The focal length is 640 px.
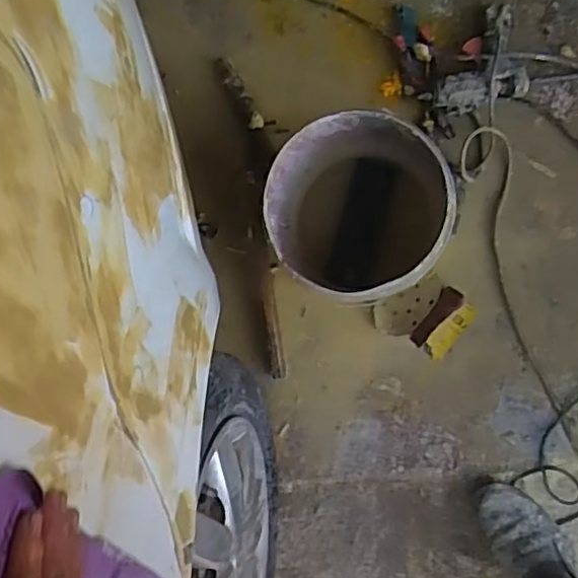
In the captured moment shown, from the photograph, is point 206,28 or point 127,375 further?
point 206,28

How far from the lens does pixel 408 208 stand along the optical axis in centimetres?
101.9

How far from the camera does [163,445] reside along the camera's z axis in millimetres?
557

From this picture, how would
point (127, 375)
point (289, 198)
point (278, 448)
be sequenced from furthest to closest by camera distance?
point (278, 448) > point (289, 198) > point (127, 375)

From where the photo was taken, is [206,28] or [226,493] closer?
[226,493]

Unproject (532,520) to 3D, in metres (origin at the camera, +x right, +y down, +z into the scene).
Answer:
(0.389, 0.369, 1.030)

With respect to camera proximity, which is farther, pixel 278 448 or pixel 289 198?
pixel 278 448

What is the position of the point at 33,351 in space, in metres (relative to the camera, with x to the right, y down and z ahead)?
(-0.165, 0.040, 0.416)

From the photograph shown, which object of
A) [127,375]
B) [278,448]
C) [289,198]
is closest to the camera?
[127,375]

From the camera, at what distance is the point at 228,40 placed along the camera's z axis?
46.46 inches

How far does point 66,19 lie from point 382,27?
0.732 m

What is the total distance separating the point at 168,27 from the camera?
3.919 feet

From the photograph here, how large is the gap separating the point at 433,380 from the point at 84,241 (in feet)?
2.442

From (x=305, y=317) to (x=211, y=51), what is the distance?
20.57 inches

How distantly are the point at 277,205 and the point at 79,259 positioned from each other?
0.514 m

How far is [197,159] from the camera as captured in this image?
118.8cm

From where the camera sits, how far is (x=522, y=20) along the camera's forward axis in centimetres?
110.7

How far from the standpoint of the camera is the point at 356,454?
1128 mm

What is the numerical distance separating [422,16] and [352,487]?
84.4cm

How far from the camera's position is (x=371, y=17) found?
1.128m

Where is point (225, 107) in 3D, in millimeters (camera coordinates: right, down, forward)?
(-116, -332, 1173)

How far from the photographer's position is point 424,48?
1.083 m

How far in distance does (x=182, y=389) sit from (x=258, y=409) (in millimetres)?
406
